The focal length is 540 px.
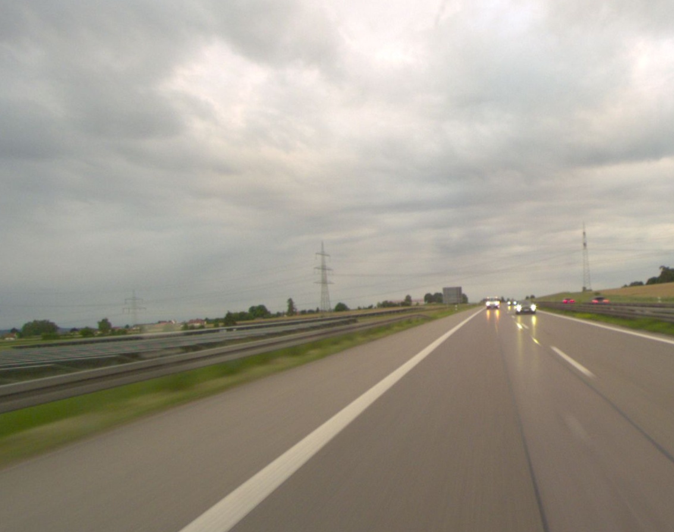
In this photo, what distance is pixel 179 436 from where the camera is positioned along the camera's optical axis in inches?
310

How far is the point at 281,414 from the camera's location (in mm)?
8762

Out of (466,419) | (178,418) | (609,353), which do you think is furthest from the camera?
(609,353)

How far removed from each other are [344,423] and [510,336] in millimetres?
16390

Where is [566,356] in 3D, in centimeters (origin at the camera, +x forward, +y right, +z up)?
(1369, 620, -246)

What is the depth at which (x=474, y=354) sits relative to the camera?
1564 cm

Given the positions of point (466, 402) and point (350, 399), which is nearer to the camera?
point (466, 402)

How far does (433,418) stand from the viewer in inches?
292

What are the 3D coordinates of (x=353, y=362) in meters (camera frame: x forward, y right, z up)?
(15.54, 0.55, -2.71)

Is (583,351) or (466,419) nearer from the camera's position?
(466,419)

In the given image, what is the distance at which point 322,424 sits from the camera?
775cm

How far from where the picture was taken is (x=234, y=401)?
10293 millimetres

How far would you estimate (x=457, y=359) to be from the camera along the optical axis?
15011mm

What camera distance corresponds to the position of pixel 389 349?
1891 cm

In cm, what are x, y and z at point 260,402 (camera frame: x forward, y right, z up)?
(1003, -122, -240)

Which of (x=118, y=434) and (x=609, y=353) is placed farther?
(x=609, y=353)

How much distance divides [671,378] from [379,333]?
17.7 m

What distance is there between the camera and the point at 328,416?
8.28m

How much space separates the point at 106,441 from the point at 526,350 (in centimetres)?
1206

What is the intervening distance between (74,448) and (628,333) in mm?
20330

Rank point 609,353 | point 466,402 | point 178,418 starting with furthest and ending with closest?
1. point 609,353
2. point 178,418
3. point 466,402

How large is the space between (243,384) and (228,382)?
428 mm

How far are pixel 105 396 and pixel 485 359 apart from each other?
9018 millimetres
